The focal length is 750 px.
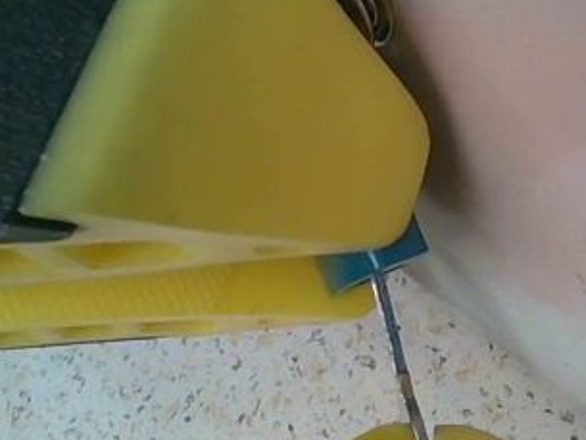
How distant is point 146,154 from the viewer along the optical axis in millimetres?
63

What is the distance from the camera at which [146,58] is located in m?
0.063

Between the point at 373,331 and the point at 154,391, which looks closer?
the point at 373,331

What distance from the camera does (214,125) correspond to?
6.6 centimetres

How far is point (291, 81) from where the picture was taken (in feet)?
0.240

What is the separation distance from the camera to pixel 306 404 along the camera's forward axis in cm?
22.1

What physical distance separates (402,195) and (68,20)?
0.042m

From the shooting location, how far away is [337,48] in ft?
0.256

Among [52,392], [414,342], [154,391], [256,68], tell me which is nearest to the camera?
[256,68]

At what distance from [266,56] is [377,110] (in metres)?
0.018

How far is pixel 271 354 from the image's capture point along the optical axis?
9.29 inches

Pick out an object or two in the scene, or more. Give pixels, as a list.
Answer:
- key (402, 362)
- padlock (398, 254)

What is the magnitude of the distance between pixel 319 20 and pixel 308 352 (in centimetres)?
16.5

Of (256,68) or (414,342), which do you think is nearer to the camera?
(256,68)

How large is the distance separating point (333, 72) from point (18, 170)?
0.104 ft

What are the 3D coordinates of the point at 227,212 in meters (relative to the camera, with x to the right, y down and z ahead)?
(-0.005, -0.001, 0.068)

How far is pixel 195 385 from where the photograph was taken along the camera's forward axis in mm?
245

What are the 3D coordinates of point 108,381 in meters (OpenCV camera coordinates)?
(-0.059, 0.053, 0.263)
